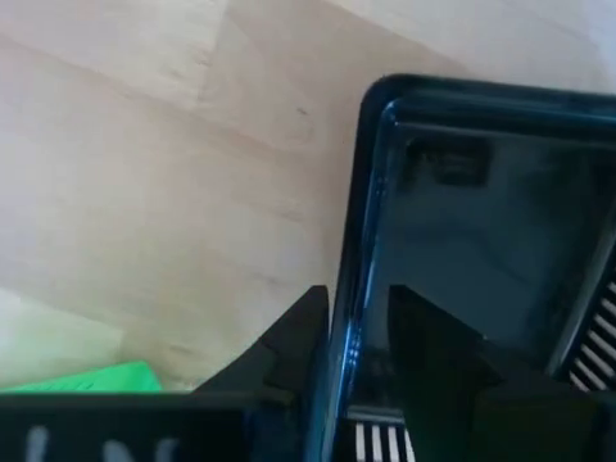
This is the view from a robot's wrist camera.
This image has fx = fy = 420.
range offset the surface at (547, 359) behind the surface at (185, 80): 1.3 inches.
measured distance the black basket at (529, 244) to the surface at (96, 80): 6.1 inches.
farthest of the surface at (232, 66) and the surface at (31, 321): The surface at (31, 321).
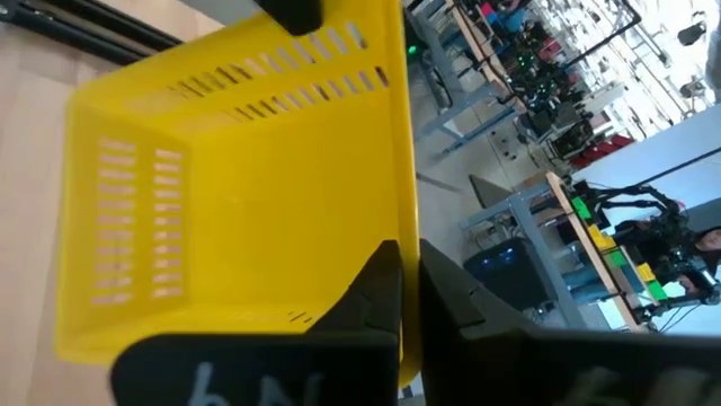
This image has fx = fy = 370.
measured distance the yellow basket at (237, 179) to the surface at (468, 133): 148.5 inches.
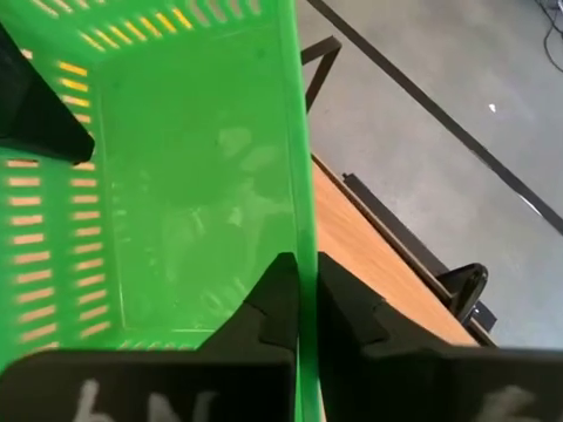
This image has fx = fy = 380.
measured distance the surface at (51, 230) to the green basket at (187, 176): 2.5 inches.
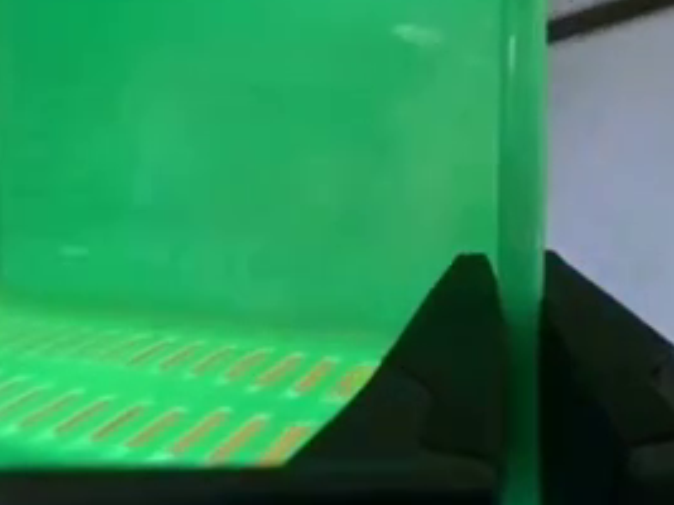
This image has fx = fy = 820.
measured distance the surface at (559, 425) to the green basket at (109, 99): 6.4 inches.
